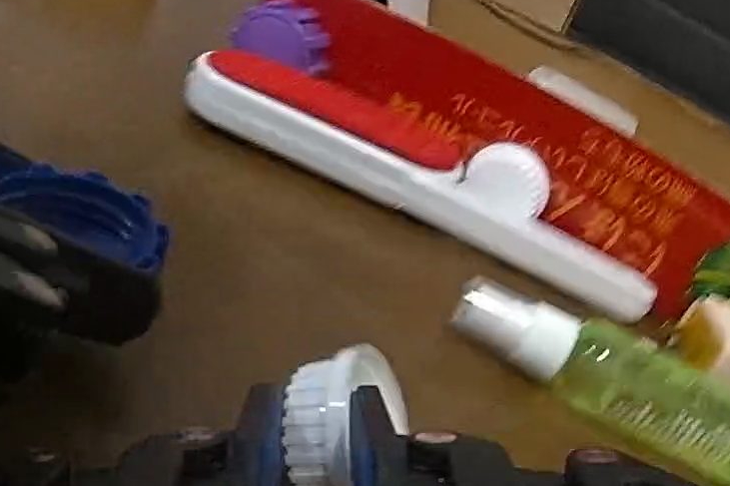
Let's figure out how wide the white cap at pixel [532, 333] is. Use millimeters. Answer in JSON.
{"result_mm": 22}

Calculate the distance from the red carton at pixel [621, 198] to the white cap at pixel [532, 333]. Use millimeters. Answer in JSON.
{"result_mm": 115}

